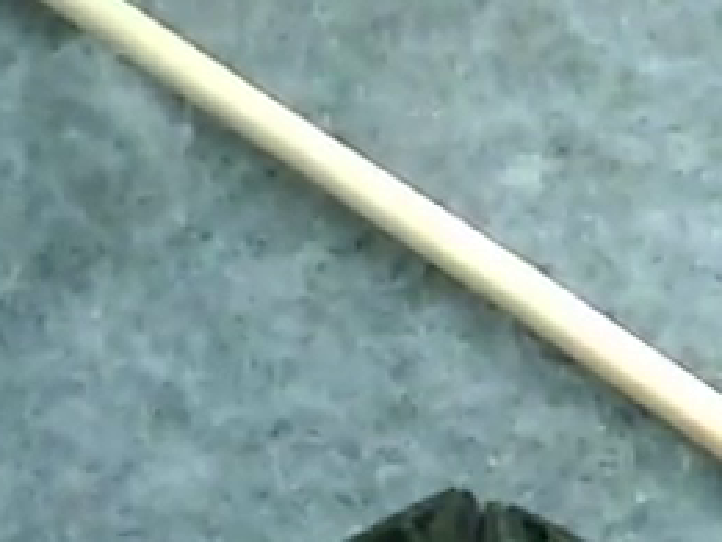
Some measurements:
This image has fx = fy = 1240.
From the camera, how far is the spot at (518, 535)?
approximately 4.6 inches
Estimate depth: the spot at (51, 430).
approximately 5.9 inches
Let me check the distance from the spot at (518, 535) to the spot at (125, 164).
approximately 2.7 inches
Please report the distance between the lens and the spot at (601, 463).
approximately 5.4 inches
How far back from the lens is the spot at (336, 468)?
approximately 5.6 inches
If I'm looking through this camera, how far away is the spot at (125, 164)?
approximately 6.1 inches
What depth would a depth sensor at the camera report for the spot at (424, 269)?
approximately 5.7 inches
